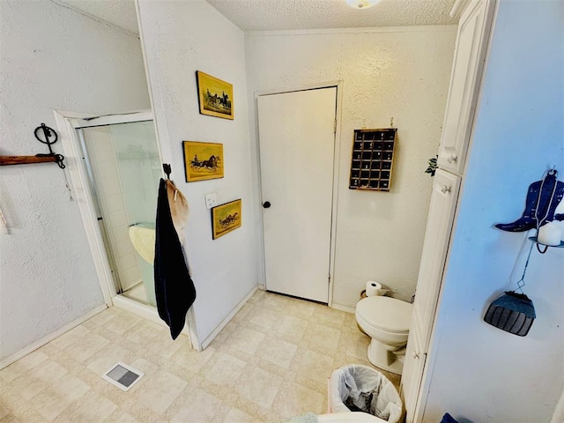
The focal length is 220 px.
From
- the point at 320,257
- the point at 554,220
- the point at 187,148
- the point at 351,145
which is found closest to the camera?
the point at 554,220

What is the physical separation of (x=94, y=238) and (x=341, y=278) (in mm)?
2311

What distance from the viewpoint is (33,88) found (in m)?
1.59

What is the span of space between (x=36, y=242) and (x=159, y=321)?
1.12 meters

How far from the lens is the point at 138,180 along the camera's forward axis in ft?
6.68

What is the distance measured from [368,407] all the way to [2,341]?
2.55 metres

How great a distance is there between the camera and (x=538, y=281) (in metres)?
0.71

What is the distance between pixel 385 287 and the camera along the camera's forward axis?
199 centimetres

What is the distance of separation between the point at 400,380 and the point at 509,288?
119 centimetres

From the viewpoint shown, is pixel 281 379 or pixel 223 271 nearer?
pixel 281 379

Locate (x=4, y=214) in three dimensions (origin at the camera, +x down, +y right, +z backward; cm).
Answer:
(2, -193, -155)

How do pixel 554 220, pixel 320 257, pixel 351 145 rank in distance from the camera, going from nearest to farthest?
pixel 554 220 → pixel 351 145 → pixel 320 257

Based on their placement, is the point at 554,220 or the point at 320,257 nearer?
the point at 554,220

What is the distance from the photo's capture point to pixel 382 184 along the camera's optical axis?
1.77 m

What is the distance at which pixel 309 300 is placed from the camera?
2.32 metres

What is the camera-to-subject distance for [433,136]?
1.61m

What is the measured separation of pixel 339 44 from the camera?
1.68 metres

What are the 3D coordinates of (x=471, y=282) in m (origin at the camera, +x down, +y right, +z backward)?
(0.25, 0.66, -0.78)

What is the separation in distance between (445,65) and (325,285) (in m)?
1.97

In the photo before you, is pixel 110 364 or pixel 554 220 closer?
pixel 554 220

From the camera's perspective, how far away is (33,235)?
5.52 feet

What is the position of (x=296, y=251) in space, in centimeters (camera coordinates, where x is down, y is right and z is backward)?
(40, 14, -222)

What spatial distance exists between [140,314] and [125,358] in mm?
484
